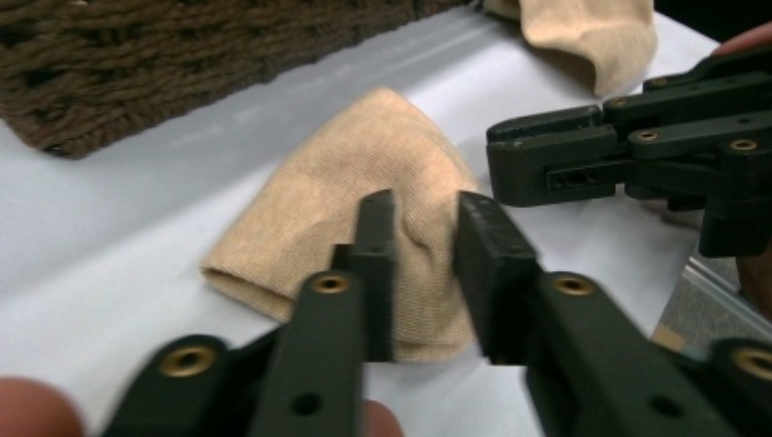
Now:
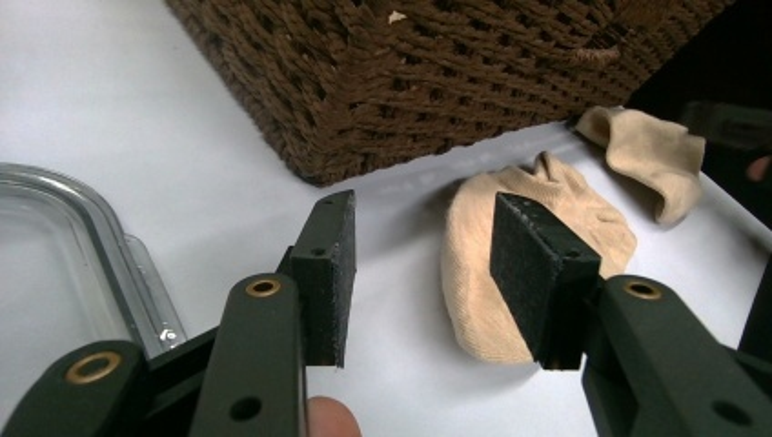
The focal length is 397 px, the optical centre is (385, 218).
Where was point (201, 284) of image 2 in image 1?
out of view
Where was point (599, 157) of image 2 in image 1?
[518, 35]
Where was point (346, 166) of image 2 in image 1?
[97, 124]
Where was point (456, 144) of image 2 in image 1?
[290, 63]
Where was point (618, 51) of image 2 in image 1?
out of view
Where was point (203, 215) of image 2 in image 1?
out of view
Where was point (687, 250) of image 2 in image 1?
hidden
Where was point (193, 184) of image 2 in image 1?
out of view
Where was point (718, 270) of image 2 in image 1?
hidden
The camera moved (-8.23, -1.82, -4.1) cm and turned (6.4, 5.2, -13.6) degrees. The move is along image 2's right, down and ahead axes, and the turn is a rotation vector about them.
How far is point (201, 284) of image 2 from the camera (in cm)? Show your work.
Same point in image 1: out of view, so can't triangulate
Depth by eye ≈ 12.1 cm
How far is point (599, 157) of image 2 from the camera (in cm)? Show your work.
Same point in image 1: (518, 35)
Lens distortion: small
Without the rotation = (518, 35) rotated by (-6.4, -5.2, 13.6) degrees = (506, 120)
Parallax in x = 506 − 599 = -93 px
Pixels from centre = 506 − 385 = 121 px
Depth = (focal length × move right − pixels from centre × move ahead) / parallax = (397 × (-8.23) − 121 × (-4.1)) / (-93) = (-3267.31 − (-496.1)) / (-93) = -2771.21 / (-93) = 29.8 cm
